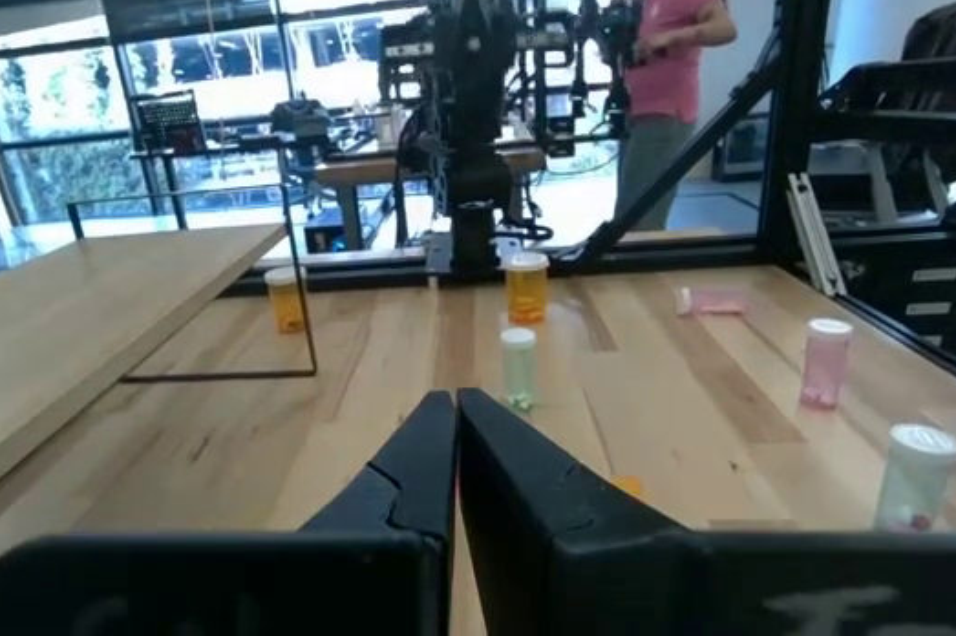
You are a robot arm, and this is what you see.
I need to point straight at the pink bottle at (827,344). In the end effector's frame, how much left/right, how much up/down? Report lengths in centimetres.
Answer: right: 29.0 centimetres, down: 10.6 centimetres
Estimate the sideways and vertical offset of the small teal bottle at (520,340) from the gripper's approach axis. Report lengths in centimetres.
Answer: right: 8.6 centimetres, down: 12.7 centimetres
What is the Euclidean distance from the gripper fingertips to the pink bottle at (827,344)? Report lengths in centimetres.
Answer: 41.8 centimetres
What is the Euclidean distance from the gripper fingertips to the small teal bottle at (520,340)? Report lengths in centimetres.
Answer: 37.4 centimetres
